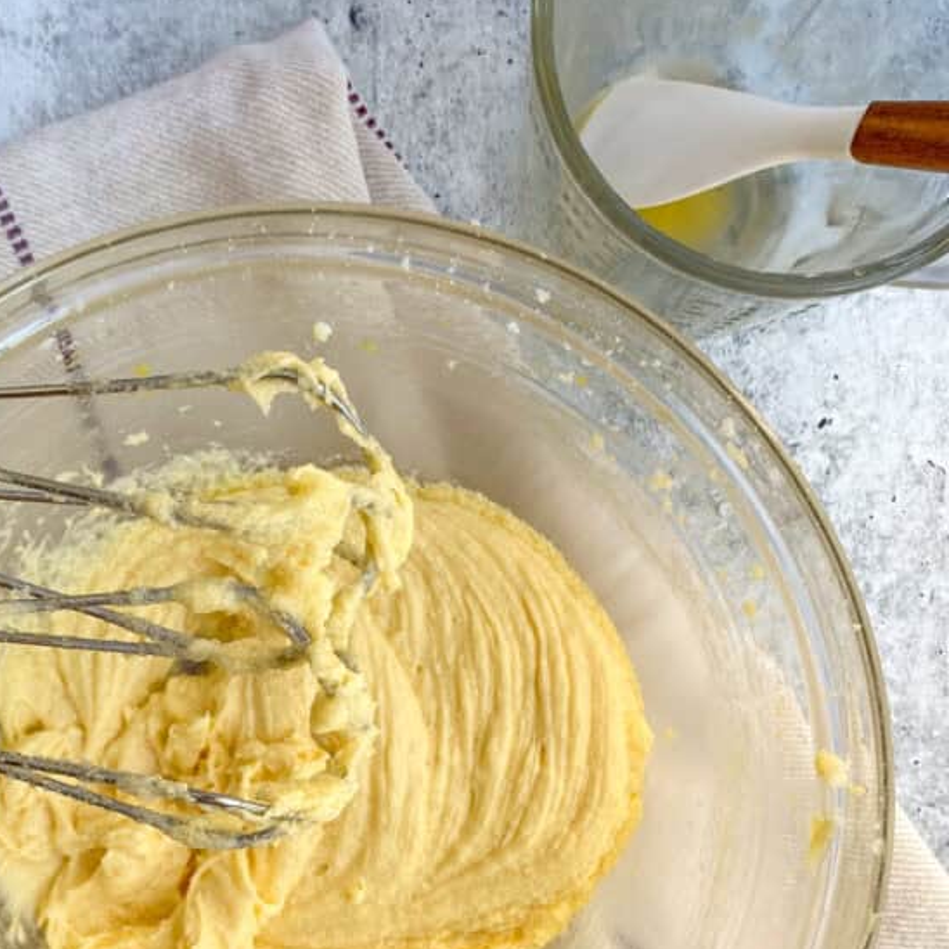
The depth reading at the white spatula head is 19 in.
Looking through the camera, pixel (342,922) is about 20 in away.
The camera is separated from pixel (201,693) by 20 in.
